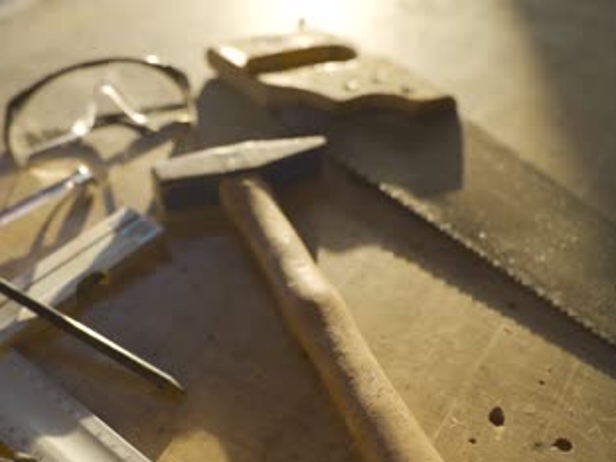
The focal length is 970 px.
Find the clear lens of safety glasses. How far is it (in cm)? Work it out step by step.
Location: (95, 105)
Edge pixels: (4, 127), (188, 83)
Size in the image = √((188 − 4)² + (127 − 83)²) = 189 px
Physical size ≈ 14.6 cm
Depth = focal length × physical size ÷ size in the image = 970 × 14.6 ÷ 189 = 74.9 cm
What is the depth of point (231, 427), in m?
0.531
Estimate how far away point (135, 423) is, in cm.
53.6
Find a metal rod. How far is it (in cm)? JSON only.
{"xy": [70, 324], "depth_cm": 55.5}
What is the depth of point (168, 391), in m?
0.546
